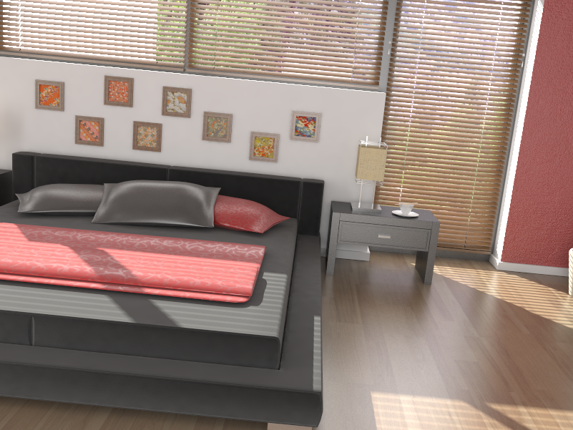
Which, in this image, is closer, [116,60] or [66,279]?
[66,279]

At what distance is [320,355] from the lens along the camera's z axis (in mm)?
2492

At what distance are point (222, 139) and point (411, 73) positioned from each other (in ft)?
4.74

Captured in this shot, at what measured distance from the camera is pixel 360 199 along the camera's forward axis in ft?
14.9

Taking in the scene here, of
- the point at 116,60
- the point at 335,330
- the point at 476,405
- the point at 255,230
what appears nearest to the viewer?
the point at 476,405

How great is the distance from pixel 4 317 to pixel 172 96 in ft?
7.93

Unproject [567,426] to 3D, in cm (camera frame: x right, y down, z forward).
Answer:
(112, 84, 249)

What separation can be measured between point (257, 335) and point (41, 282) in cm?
97

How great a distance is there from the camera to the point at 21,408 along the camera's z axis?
2.28m

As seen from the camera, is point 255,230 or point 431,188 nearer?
point 255,230

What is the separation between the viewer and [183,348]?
2.35 metres

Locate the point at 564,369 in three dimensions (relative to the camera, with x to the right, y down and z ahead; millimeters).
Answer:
(1335, 743, 3014)

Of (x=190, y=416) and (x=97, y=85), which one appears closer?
(x=190, y=416)

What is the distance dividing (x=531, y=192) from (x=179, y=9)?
2.86 metres

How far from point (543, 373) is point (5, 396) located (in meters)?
2.31

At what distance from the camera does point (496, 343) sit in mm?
3272

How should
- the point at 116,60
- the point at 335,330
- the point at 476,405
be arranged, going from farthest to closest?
the point at 116,60, the point at 335,330, the point at 476,405

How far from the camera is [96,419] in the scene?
2255 millimetres

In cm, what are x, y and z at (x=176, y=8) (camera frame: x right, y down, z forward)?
(-79, -149, 460)

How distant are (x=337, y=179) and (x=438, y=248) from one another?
1.01 meters

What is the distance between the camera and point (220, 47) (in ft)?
15.2

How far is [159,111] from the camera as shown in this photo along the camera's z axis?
4.47m

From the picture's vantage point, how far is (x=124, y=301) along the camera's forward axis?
2.55 m
